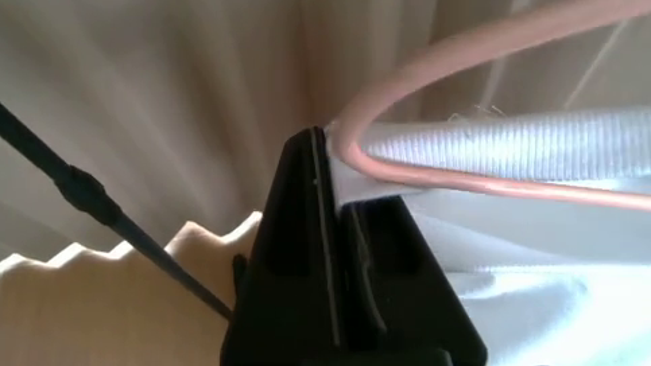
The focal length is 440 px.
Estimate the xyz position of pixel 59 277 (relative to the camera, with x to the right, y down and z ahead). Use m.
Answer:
(-0.810, 0.290, 1.287)

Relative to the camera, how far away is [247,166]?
101.8cm

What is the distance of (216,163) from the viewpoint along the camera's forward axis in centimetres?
97.8

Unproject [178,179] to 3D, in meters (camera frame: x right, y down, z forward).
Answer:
(-0.342, -0.009, 0.997)

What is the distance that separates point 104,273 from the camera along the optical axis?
50.65 inches

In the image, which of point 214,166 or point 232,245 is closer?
point 214,166

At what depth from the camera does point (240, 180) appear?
1.084 metres

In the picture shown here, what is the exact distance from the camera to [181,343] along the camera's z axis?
1173 millimetres

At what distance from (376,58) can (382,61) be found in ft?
0.037

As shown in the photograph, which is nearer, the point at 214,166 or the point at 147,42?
the point at 147,42

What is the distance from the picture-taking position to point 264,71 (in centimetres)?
73.9

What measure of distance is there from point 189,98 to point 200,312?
2.267ft

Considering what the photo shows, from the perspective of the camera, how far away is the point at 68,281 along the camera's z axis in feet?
4.201

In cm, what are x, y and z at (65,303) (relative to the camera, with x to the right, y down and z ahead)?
(-76.7, 35.6, 124.8)

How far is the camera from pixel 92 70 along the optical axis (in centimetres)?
64.6

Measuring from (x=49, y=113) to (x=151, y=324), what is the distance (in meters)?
0.719

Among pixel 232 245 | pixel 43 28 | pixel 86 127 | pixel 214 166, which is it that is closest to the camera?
pixel 43 28

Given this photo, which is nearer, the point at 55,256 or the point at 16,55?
the point at 16,55

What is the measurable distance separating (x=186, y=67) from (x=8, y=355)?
106.9 centimetres

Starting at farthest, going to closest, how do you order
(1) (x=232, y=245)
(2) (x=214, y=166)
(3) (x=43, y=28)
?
(1) (x=232, y=245)
(2) (x=214, y=166)
(3) (x=43, y=28)

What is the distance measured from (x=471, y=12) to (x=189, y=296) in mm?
1010

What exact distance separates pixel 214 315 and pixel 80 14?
87.8 centimetres

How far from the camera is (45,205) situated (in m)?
0.970
